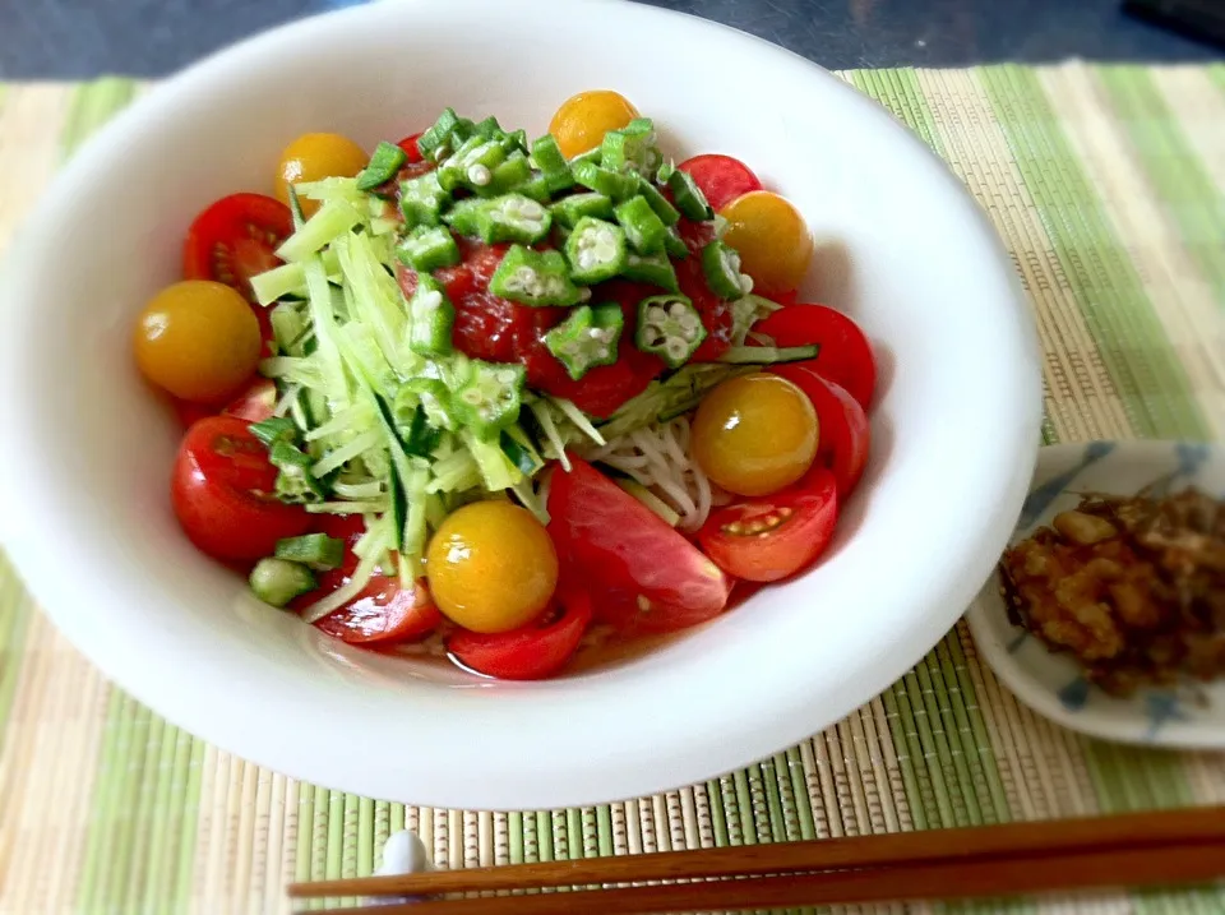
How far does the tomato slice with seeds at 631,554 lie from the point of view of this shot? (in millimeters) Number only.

249

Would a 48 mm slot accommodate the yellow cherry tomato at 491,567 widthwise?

Yes.

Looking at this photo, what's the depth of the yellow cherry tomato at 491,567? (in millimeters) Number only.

232

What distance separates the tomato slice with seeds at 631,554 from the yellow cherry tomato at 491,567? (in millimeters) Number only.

31

